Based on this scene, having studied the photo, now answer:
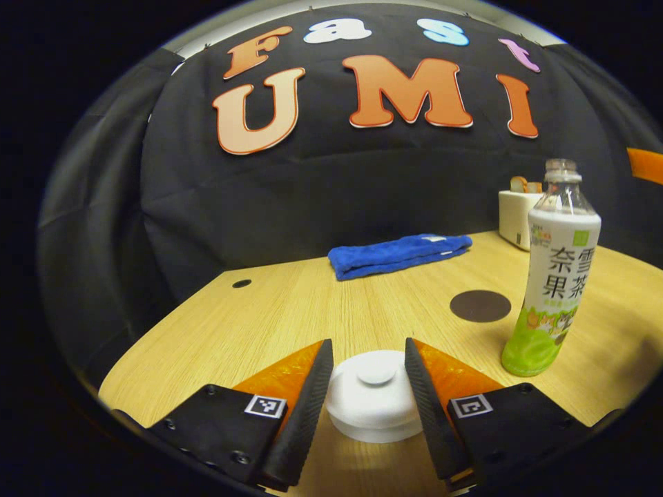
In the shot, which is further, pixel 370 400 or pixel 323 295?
pixel 323 295

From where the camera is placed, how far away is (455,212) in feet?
1.966

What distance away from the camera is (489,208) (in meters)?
0.566

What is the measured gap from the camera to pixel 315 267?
0.625 metres

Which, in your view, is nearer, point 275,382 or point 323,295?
point 275,382

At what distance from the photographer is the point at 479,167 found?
516 mm

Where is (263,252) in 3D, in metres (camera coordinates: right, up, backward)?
(-0.223, -0.013, -0.699)

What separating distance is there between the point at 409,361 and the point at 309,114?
2.238 feet

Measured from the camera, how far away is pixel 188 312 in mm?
435

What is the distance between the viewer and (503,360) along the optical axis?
149 millimetres

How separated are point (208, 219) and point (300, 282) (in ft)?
1.345

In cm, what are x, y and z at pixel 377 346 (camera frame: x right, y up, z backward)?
(5.6, -14.4, -25.7)

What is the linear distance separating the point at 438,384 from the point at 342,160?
0.618 meters

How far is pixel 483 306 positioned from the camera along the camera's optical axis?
0.269 m

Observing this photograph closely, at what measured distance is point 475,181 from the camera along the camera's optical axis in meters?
0.541

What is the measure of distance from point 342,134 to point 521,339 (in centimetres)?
64.4

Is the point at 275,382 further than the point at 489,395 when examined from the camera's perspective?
Yes
